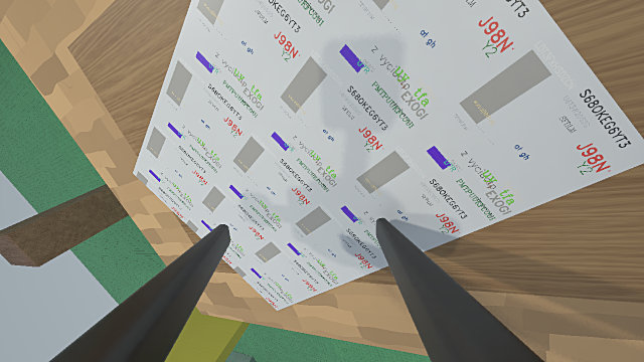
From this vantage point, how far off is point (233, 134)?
18 centimeters
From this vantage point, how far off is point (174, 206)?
25 centimeters
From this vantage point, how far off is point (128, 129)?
22 centimeters
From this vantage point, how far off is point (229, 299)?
31 centimeters
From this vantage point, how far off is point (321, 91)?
14 centimeters
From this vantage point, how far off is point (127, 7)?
16 centimeters
